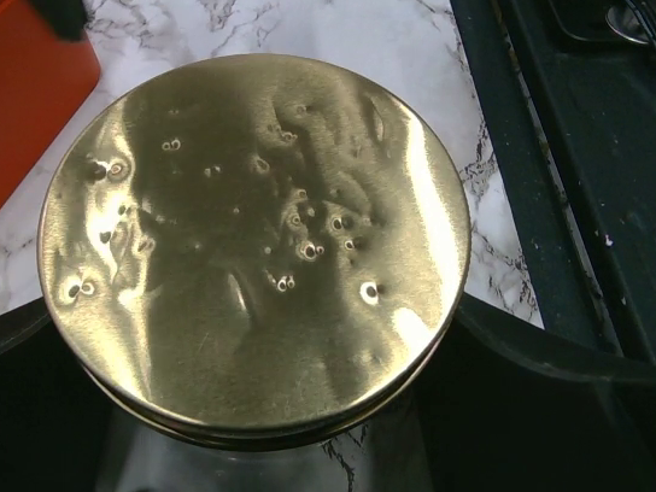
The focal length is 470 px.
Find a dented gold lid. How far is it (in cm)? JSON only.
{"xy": [256, 239], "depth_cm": 8.5}
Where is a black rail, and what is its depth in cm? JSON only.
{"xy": [577, 154], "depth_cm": 18.4}
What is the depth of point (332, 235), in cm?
8.6
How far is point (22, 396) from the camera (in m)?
0.08
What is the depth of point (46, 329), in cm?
9.0
